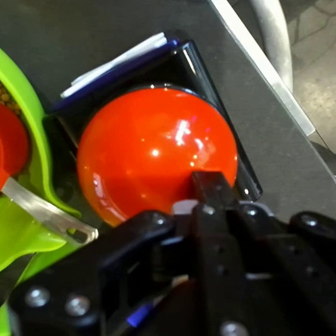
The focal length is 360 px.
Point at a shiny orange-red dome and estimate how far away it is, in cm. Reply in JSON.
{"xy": [149, 144], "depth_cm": 16.8}
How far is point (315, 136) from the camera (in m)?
1.22
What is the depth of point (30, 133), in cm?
27.7
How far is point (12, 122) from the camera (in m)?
0.26
